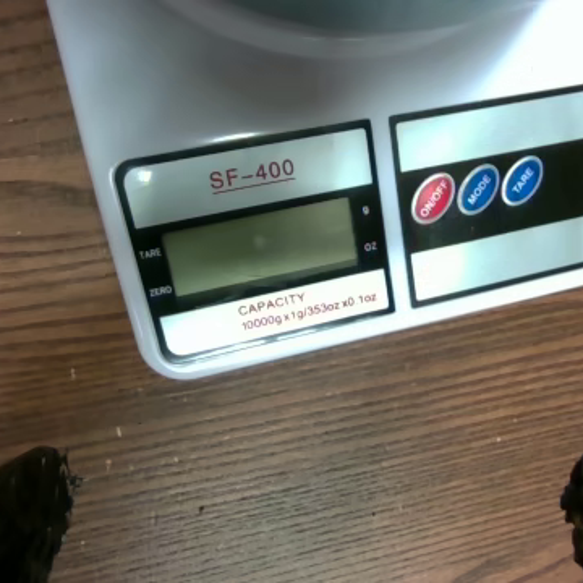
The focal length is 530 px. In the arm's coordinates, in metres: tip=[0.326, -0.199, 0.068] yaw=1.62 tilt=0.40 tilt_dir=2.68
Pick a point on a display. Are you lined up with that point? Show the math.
Display: at (258, 251)
Spot straight below the gripper: (276, 372)
Gap right in the picture ≈ -0.008 m
Gap up in the picture ≈ 0.039 m
Picture right, in the arm's axes = (cos(yaw), sin(yaw)) = (cos(1.62), sin(1.62)) = (-0.049, 0.999)
Picture up, in the arm's axes = (-sin(yaw), cos(yaw)) = (-0.999, -0.049)
Move = gap right * picture right + gap up * picture up = -0.008 * (-0.049, 0.999) + 0.039 * (-0.999, -0.049) = (-0.039, -0.010) m
New position = tip + move = (0.326, -0.199) + (-0.039, -0.010) = (0.287, -0.209) m
Length of the move = sqrt((-0.039)^2 + (-0.010)^2) = 0.040 m
Lined up (within 0.02 m)? 0.040 >= 0.02, so no
